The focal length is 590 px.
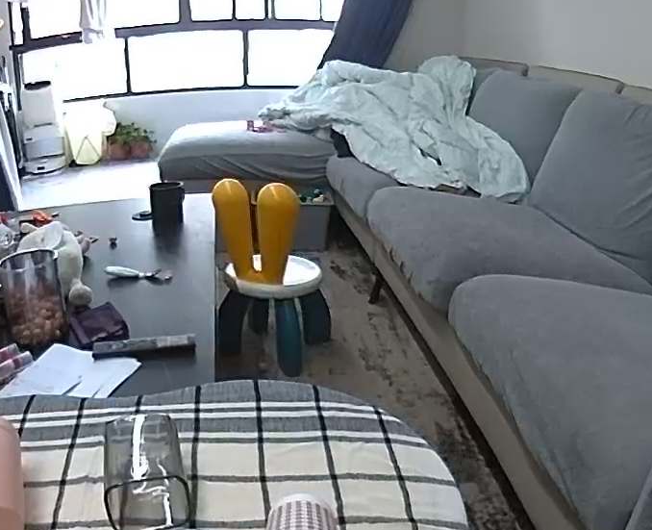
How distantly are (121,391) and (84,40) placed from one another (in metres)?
4.053

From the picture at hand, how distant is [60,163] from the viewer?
435.3 centimetres

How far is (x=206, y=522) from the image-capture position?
0.431m

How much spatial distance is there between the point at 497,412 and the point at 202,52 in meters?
4.168

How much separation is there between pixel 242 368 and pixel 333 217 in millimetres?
1171

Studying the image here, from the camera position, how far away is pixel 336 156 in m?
2.459

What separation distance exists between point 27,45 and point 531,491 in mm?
4568

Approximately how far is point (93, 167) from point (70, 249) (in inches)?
137.09

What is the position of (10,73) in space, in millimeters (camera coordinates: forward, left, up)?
(4001, 2301, 1658)

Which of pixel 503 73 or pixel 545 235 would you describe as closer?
pixel 545 235

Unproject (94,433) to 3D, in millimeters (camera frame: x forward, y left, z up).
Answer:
(524, 224, -157)

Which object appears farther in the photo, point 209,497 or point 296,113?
point 296,113

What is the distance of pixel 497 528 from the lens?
1.070 m

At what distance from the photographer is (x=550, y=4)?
2.355m

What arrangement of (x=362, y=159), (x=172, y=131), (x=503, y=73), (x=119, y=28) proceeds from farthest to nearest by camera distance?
(x=172, y=131), (x=119, y=28), (x=503, y=73), (x=362, y=159)

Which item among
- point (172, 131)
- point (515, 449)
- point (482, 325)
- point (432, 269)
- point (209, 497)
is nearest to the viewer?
point (209, 497)

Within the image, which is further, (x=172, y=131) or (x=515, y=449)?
(x=172, y=131)

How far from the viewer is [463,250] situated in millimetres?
1367

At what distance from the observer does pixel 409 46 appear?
10.873ft

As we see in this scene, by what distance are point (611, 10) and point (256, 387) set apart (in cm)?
212.6

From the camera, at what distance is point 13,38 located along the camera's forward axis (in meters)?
3.956

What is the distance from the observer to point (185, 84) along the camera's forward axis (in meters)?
4.549

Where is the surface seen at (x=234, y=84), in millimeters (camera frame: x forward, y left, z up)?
(4630, 676, 1496)
